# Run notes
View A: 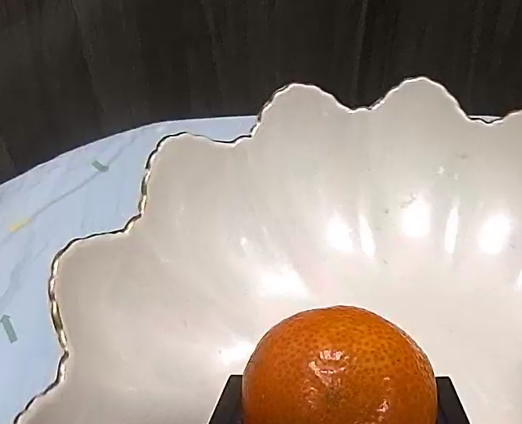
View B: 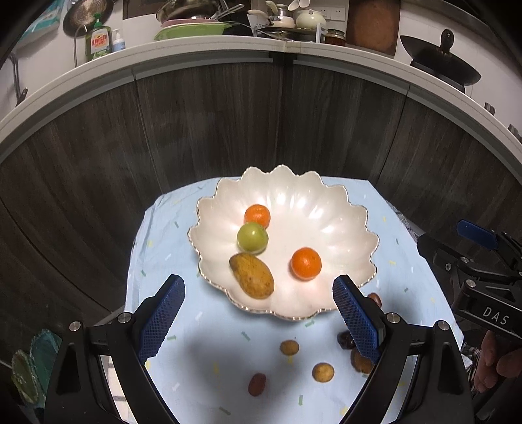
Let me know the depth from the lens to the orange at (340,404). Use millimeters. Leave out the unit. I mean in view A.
85

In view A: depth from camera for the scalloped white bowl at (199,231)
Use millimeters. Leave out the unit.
199

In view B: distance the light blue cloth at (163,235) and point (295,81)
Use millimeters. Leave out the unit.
559

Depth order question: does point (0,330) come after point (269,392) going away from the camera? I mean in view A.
Yes

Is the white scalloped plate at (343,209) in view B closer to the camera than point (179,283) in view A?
No

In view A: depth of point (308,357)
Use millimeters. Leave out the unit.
92

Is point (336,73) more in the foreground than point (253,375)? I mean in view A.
No

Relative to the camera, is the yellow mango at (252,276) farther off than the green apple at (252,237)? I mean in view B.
No

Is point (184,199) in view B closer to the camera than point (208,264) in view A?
No

